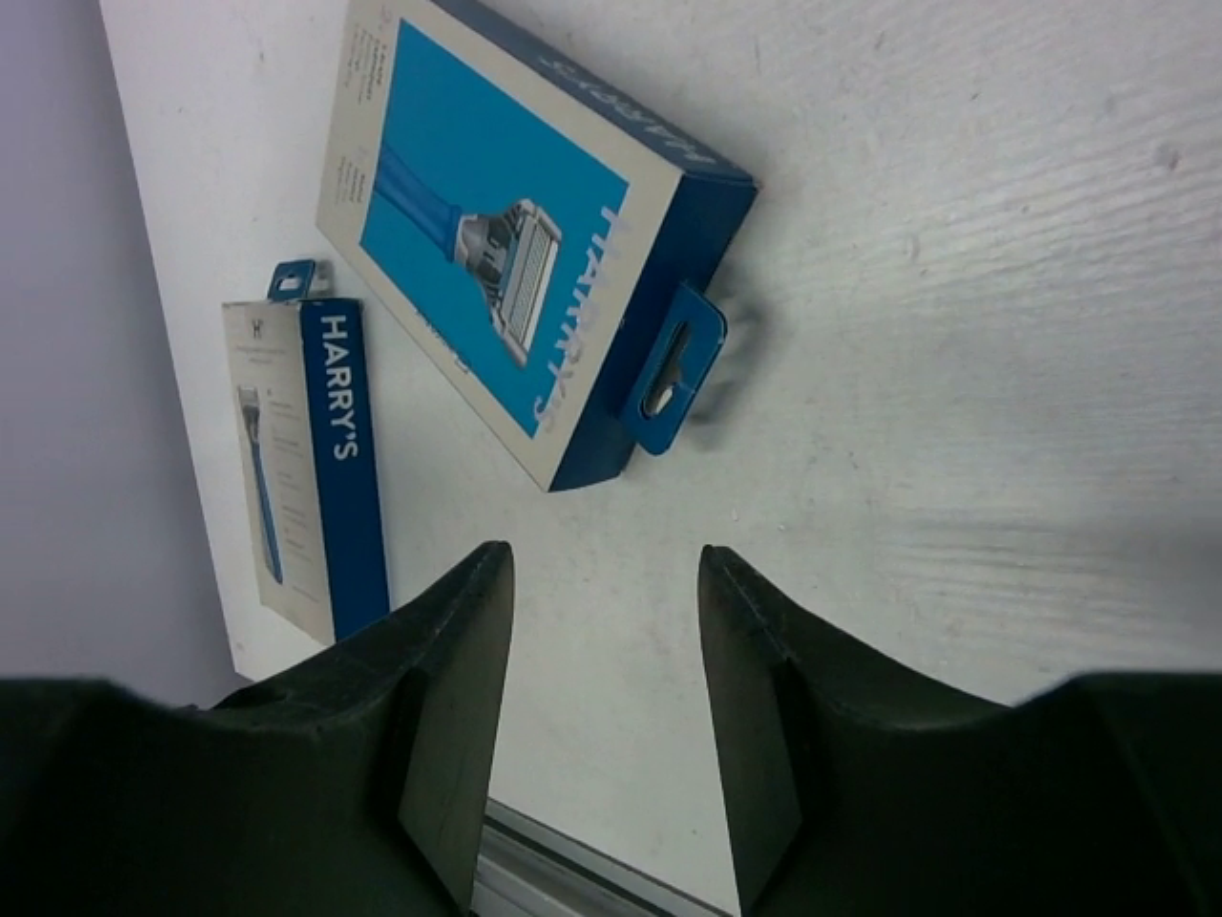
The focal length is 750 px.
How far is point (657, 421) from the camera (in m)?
0.228
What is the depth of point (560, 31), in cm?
25.8
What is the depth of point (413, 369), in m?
0.364
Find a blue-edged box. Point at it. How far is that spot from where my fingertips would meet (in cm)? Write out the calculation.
Where the fingertips would meet: at (592, 550), depth ≈ 14.9 cm
Blue-edged box: at (541, 228), depth ≈ 23.1 cm
Forward = object depth − fingertip depth = 23.1 − 14.9 = 8.2 cm
Right of the fingertips ≈ -1.7 cm
Down from the fingertips ≈ -8.9 cm
Total distance = √(forward² + right² + down²) = √(8.2² + (-1.7)² + (-8.9)²) = 12.2 cm
